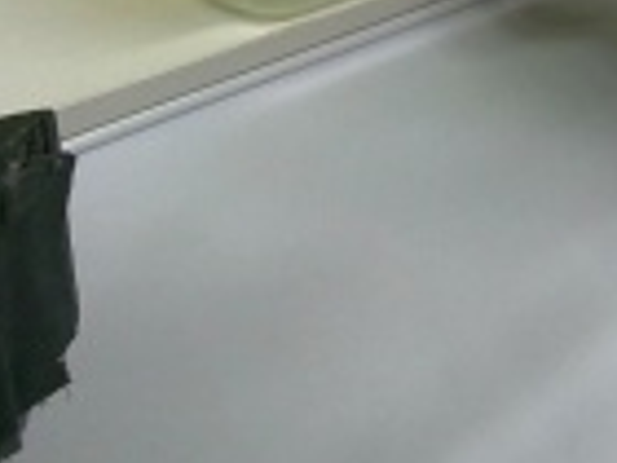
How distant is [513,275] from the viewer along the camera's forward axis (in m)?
0.190

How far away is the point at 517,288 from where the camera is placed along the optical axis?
188 mm

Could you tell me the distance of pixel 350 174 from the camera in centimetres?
19.7

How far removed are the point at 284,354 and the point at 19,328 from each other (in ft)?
0.293

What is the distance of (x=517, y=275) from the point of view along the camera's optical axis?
0.625ft

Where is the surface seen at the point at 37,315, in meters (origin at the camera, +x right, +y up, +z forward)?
(-0.023, -0.007, 0.086)

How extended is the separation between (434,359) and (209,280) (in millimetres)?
43

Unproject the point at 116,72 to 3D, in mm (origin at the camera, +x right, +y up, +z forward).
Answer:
(-35, 30, 180)

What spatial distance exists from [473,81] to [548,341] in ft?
0.227

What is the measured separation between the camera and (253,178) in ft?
0.627

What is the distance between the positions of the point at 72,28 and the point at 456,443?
0.339ft

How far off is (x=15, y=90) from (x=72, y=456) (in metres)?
0.063

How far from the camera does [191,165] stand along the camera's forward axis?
19.0cm

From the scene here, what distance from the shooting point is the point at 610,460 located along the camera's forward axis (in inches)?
6.70

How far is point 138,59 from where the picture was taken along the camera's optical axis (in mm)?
183

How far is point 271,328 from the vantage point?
0.564 feet

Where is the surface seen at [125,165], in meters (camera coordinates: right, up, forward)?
(-0.034, 0.013, 0.187)

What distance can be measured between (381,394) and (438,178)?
0.053m
